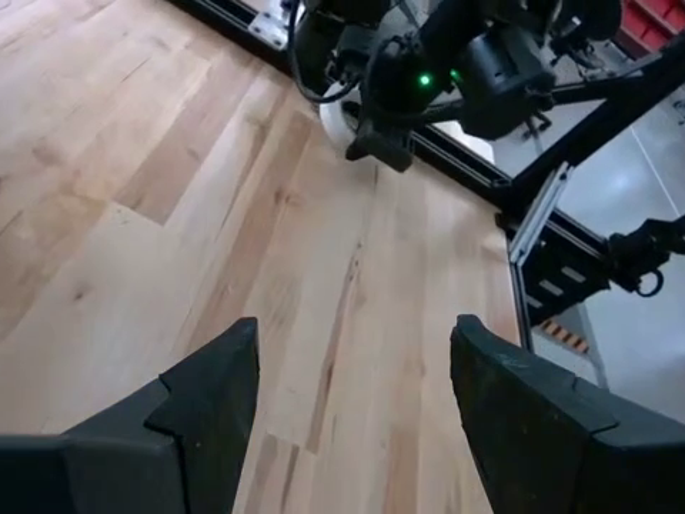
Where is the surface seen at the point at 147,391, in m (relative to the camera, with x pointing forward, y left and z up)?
(0.067, 0.029, -0.020)

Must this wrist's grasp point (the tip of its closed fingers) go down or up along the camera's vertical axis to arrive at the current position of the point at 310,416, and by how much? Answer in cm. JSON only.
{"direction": "down", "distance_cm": 10.1}

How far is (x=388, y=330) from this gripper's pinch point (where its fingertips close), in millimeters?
343

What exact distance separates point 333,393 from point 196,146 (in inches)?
10.54

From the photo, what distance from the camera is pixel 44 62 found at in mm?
404

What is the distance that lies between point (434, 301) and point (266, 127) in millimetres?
271

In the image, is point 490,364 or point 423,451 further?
point 423,451

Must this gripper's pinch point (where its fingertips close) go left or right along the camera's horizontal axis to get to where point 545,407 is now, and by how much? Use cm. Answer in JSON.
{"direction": "right", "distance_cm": 2.6}

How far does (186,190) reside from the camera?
409mm

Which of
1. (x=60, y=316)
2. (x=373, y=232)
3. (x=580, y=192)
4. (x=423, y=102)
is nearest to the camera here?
(x=60, y=316)

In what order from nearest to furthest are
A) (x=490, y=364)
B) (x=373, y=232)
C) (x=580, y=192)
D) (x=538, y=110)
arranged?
(x=490, y=364) → (x=538, y=110) → (x=373, y=232) → (x=580, y=192)

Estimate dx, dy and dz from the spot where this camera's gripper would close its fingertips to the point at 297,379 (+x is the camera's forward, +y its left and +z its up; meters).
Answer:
(0.252, 0.039, -0.076)

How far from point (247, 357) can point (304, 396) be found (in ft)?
0.921

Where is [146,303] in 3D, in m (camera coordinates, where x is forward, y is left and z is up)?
(0.328, 0.143, -0.034)

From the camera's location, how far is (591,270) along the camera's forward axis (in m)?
0.767

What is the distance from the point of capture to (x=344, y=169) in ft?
1.837

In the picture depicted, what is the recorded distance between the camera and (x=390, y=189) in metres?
0.588

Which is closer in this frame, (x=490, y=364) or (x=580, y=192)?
(x=490, y=364)

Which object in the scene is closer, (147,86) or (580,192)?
(147,86)

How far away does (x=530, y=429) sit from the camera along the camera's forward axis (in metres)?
0.074

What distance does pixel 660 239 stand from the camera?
2.374 ft

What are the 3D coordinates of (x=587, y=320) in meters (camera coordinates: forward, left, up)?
(2.435, -1.253, -0.327)

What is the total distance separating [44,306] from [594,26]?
3.655 metres

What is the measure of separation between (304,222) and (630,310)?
2889 mm

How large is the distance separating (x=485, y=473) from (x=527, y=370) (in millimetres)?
24

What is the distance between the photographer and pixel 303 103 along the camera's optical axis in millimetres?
592

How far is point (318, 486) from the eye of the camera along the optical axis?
32.3 cm
